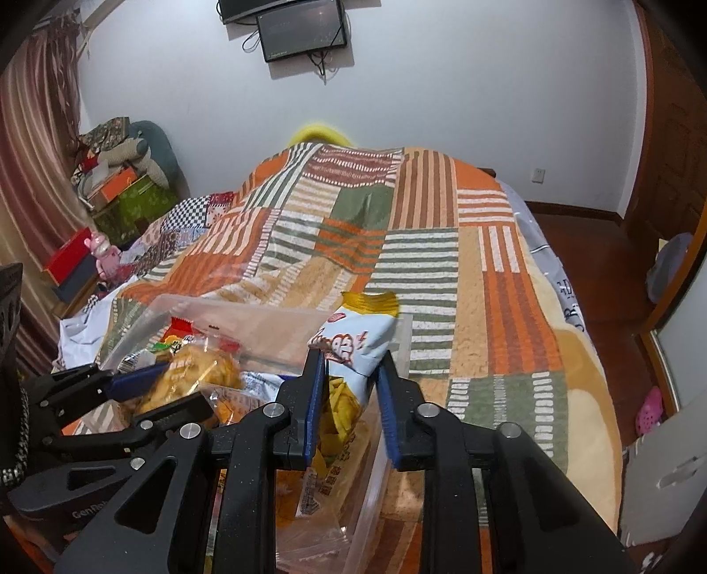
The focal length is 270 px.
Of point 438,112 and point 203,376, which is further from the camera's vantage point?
point 438,112

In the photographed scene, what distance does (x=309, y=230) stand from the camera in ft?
1.461

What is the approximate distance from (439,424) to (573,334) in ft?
0.730

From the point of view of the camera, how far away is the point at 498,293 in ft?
0.939

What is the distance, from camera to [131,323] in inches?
11.21

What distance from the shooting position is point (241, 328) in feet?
0.714

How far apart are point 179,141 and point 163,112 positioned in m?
0.229

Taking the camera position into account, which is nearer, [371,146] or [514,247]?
[514,247]

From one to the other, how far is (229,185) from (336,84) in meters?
0.853

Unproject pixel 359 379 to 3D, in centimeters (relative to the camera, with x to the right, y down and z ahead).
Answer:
(0.5, 3.2, 9.8)

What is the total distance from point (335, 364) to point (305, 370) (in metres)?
0.012

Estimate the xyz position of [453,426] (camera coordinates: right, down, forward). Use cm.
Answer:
(3.1, 3.9, 6.8)

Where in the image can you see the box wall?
[379, 463]

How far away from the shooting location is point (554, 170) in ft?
3.737

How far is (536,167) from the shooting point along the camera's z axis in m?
1.158

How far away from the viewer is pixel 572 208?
4.115 ft

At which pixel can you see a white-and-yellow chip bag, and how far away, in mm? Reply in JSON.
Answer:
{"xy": [353, 340], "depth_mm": 104}

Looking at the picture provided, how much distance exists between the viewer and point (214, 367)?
5.76 inches

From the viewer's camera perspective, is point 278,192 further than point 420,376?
Yes
